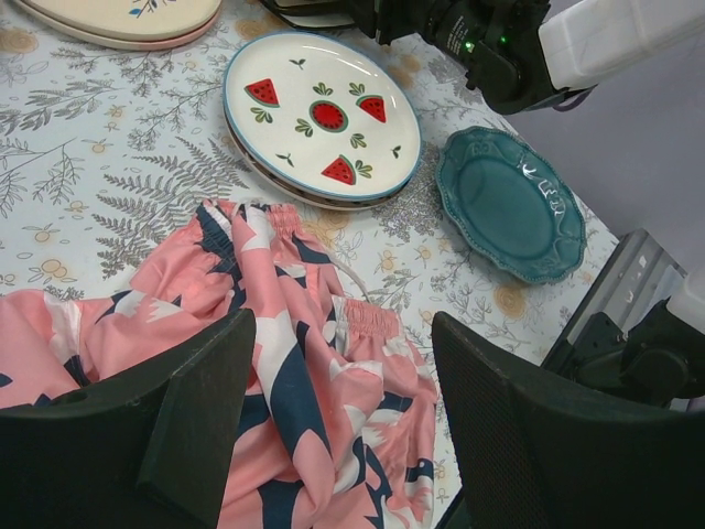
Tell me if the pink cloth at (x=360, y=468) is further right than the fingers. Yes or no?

Yes

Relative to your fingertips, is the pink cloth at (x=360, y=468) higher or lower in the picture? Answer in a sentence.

In the picture, the pink cloth at (x=360, y=468) appears lower than the fingertips.

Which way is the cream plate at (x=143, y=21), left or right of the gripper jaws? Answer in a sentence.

The lateral correction needed for the cream plate at (x=143, y=21) is to the left.

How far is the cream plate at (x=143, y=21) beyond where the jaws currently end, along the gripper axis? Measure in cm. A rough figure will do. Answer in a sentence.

The forward distance from the fingertips along the gripper's pointing direction to the cream plate at (x=143, y=21) is 35 cm.

